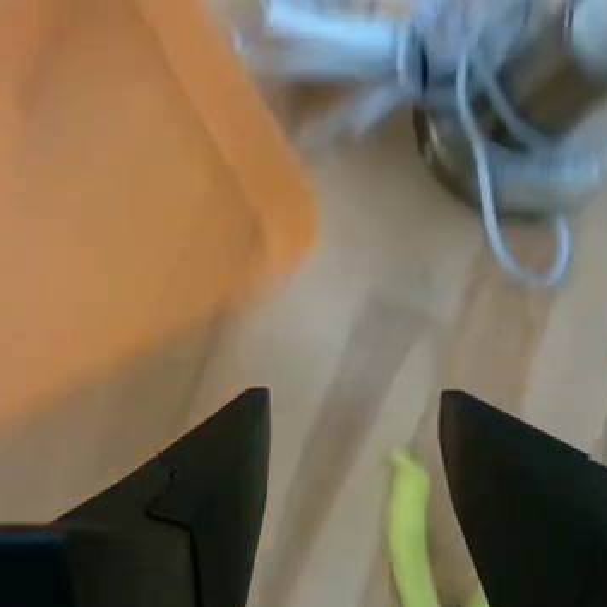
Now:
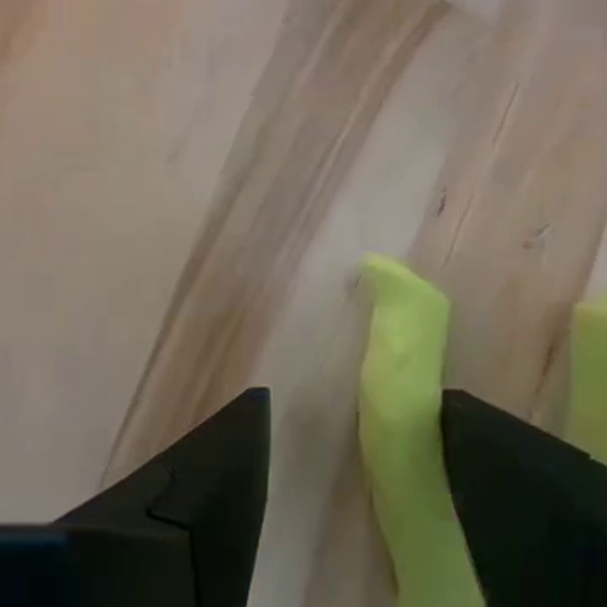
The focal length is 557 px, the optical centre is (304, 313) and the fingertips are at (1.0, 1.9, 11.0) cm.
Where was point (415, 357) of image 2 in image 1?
[411, 504]
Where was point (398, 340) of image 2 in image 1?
[405, 493]
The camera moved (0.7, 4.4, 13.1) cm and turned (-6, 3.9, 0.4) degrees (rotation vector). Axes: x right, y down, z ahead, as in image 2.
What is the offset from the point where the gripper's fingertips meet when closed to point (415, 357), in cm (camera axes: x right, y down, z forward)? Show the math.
In image 1: (411, 504)
Lens distortion: small
With the camera's turn undone = (411, 504) rotated by (6, -3.9, -0.4) degrees = (371, 439)
Shift in y = 439 - 357 = 82 px
Pixels from centre = 439 - 313 = 126 px
Depth = (focal length * move down - pixels from centre * move ahead) / shift = (557 * 4.4 - 126 * 13.1) / 82 = (2450.8 - 1650.6) / 82 = 800.2 / 82 = 9.8 cm
Right of the camera = (x - centre x) * depth / focal length = (415 - 304) * 9.8 / 557 = 2.0 cm
Down from the camera = (y - centre y) * depth / focal length = (357 - 313) * 9.8 / 557 = 0.8 cm
From the fingertips = (right, down, depth) - fingertips = (2.0, 0.8, 9.8) - (1.0, 1.9, 11.0) = (1.0, -1.1, -1.2) cm
Between the fingers? maybe
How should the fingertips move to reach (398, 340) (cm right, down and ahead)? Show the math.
In image 1: (405, 493)
Lens distortion: small
With the camera's turn undone = (405, 493) rotated by (6, -3.9, -0.4) degrees = (365, 428)
Shift in y = 428 - 340 = 88 px
Pixels from centre = 428 - 313 = 115 px
Depth = (focal length * move down - pixels from centre * move ahead) / shift = (557 * 4.4 - 115 * 13.1) / 88 = (2450.8 - 1506.5) / 88 = 944.3 / 88 = 10.7 cm
Right of the camera = (x - centre x) * depth / focal length = (398 - 304) * 10.7 / 557 = 1.8 cm
Down from the camera = (y - centre y) * depth / focal length = (340 - 313) * 10.7 / 557 = 0.5 cm
From the fingertips = (right, down, depth) - fingertips = (1.8, 0.5, 10.7) - (1.0, 1.9, 11.0) = (0.8, -1.4, -0.3) cm
Between the fingers? maybe
